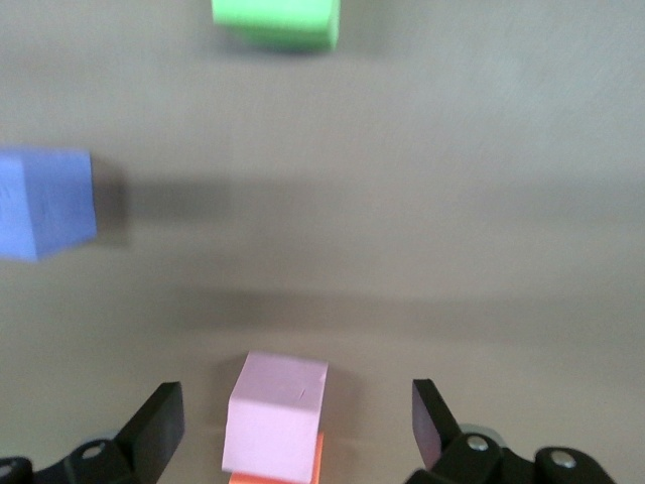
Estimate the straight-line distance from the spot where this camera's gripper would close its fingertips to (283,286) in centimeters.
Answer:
13.4

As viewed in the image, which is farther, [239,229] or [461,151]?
[239,229]

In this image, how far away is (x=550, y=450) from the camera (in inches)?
3.95

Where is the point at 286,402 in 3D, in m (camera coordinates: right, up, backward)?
(-0.025, -0.102, -0.250)

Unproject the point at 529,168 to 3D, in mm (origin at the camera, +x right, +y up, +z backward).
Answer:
(134, 49, -255)

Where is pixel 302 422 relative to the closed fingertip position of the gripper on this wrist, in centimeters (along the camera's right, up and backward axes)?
(-0.3, -5.3, -8.0)

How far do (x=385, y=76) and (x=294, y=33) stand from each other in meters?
0.064

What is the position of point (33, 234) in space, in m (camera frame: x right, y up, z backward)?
(-0.171, 0.005, -0.226)

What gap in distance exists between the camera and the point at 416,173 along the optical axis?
0.263 metres

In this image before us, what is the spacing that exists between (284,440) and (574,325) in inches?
8.65

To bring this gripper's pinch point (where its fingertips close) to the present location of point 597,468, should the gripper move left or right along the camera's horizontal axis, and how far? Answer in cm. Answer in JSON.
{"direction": "right", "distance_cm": 7.7}

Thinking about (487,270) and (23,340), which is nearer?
(487,270)

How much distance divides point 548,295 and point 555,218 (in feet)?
0.186

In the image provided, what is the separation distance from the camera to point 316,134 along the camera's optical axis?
0.859ft

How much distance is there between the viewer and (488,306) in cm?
28.3

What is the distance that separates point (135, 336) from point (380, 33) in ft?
0.951

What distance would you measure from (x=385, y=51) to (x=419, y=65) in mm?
23

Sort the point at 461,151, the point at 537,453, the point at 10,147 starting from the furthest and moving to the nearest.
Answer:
the point at 10,147
the point at 461,151
the point at 537,453

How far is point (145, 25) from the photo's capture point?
253 millimetres

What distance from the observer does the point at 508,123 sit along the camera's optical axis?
0.248 meters

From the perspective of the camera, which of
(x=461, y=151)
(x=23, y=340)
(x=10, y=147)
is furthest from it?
(x=23, y=340)

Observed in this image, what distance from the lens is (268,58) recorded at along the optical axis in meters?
0.252

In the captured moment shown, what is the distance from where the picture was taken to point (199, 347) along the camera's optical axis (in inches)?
12.36

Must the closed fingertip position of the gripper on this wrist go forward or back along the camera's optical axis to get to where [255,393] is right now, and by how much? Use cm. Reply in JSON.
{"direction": "forward", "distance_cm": 9.1}

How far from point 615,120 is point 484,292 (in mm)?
137

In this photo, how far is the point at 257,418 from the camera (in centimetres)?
24.6

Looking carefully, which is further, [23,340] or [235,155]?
[23,340]
